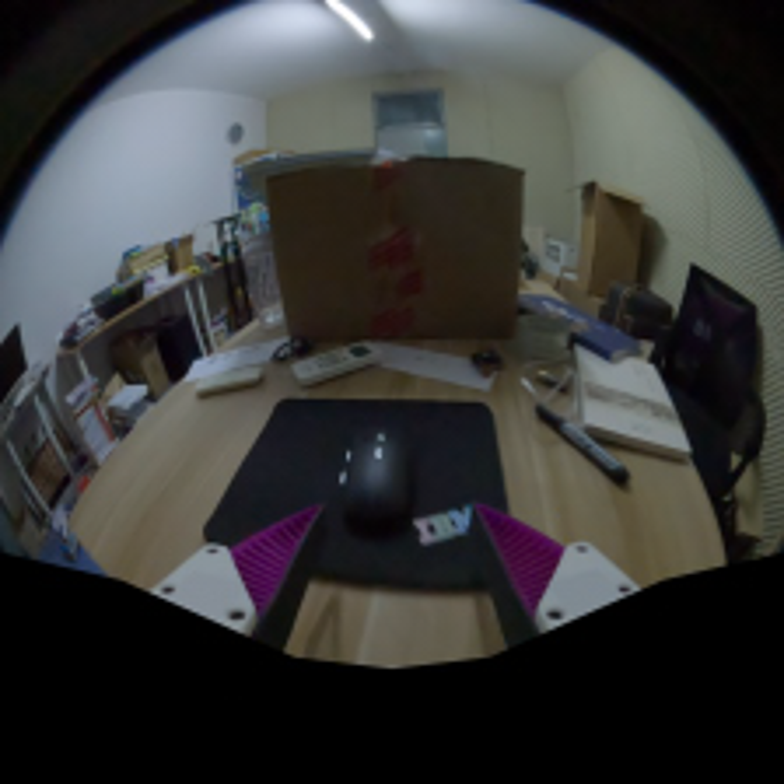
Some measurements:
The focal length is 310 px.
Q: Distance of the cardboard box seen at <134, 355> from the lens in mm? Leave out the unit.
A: 1499
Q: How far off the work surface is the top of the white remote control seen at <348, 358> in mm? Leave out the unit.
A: 17
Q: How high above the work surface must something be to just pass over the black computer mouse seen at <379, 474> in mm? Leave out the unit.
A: 34
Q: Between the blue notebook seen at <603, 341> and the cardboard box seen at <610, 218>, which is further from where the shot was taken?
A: cardboard box
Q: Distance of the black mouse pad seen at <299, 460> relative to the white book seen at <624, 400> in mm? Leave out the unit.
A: 409
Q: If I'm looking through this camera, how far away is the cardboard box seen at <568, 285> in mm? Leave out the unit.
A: 1936
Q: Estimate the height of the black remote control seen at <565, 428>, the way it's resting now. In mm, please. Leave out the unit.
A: 15
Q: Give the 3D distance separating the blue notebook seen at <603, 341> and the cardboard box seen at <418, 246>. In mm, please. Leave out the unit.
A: 362
